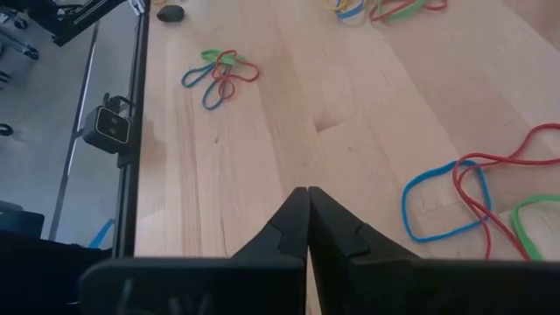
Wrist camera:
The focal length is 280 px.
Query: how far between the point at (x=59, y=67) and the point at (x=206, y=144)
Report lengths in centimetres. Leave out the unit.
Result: 355.4
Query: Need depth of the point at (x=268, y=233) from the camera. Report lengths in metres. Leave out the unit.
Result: 0.068
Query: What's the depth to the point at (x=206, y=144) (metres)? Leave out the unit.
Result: 0.327
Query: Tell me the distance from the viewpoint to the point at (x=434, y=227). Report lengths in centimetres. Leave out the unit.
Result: 19.4
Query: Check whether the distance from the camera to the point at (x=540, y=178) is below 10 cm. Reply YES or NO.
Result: NO.
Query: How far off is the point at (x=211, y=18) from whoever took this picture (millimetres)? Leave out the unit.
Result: 439
